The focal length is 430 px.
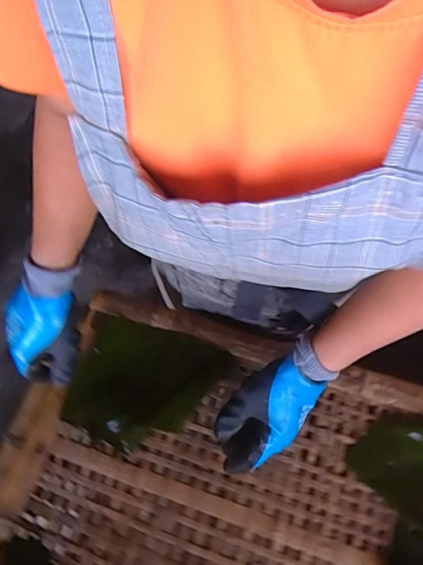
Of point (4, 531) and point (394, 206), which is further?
point (4, 531)

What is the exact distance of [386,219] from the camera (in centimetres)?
23.6

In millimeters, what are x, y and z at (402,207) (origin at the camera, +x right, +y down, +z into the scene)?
(100, -39, 226)

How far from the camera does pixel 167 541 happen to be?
1.680 feet

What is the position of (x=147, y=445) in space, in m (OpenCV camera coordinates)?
(-0.082, 0.209, 0.554)

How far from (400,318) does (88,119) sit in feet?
1.03

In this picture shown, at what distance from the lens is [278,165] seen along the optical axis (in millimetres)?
236

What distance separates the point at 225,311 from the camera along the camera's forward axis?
616 millimetres

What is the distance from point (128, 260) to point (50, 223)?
39.27 inches

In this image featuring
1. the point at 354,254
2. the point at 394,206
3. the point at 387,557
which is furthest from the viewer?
the point at 387,557

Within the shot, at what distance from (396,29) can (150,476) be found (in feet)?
1.70

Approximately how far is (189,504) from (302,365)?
9.13 inches

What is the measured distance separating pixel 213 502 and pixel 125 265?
101.6 cm

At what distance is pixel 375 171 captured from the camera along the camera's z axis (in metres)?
0.21

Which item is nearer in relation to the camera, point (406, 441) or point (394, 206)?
point (394, 206)

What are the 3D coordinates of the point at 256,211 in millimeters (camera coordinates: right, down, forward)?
(24, -37, 226)

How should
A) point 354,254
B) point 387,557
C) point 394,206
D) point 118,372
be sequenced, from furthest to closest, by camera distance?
point 118,372
point 387,557
point 354,254
point 394,206

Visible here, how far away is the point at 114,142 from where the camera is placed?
0.26 meters

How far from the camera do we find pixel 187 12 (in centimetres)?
20.4

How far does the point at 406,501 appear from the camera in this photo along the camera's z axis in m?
0.52

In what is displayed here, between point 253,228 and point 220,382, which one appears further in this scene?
point 220,382

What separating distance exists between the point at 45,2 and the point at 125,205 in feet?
0.40

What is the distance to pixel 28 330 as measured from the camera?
1.586ft
